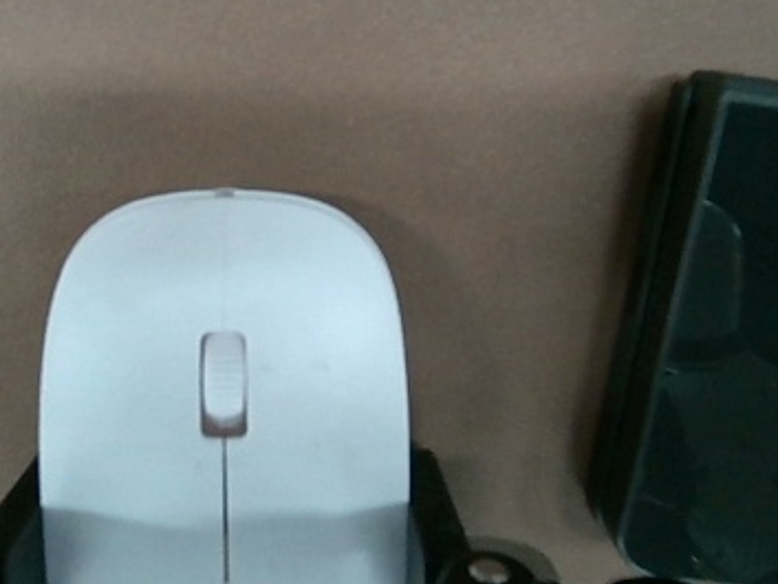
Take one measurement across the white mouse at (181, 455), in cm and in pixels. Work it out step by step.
Physical span ≈ 5.5 cm
Endpoints: (40, 455), (406, 455)
Span in the image = 406 − 40 = 366 px
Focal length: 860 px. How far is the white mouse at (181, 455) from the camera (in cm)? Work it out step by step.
Depth = focal length × physical span / span in the image = 860 × 5.5 / 366 = 12.9 cm
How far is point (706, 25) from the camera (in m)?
0.141
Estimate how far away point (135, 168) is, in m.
0.144
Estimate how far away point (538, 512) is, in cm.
15.6
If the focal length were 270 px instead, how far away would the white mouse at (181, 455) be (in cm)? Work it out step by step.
Depth = focal length × physical span / span in the image = 270 × 5.5 / 366 = 4.1 cm
